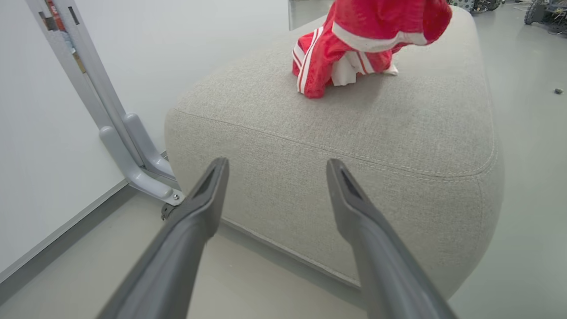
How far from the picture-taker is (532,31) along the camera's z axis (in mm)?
1792

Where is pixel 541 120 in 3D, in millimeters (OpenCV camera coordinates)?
(946, -141, 896)

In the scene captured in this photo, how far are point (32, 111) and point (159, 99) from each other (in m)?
0.302

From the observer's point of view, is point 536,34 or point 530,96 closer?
point 530,96

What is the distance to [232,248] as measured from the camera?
0.571 meters

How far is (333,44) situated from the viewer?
0.967 ft

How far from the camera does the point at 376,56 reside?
30.4 cm

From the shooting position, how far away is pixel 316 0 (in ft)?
13.103

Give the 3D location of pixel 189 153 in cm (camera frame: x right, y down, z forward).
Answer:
(-16.7, -1.0, 43.0)

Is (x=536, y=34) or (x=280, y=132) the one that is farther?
(x=536, y=34)

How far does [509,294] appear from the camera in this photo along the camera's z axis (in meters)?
0.469

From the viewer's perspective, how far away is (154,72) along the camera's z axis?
66.8cm

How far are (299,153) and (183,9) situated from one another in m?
0.653

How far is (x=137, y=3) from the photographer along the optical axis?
57.5cm

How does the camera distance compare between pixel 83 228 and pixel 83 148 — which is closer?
pixel 83 148

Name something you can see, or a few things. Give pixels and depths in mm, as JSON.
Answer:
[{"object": "clothing", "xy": [351, 44], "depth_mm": 275}, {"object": "seat", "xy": [351, 130], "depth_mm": 316}]

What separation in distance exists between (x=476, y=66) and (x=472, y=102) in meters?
0.151

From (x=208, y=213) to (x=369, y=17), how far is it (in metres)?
0.263
